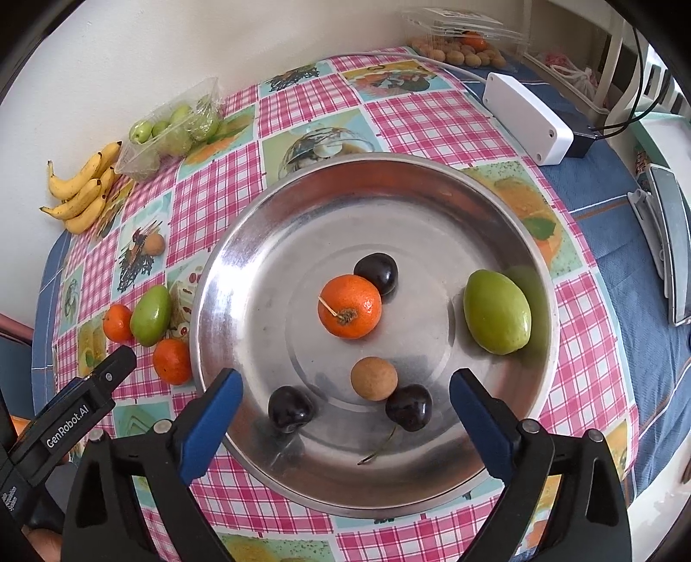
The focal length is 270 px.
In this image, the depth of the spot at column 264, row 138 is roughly 25.3 centimetres.
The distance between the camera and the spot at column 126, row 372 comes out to 12.7 centimetres.
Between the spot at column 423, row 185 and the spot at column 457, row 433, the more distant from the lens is the spot at column 423, row 185.
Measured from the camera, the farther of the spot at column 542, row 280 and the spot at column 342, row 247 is the spot at column 342, row 247.
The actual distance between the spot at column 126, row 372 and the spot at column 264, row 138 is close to 26.9 centimetres.
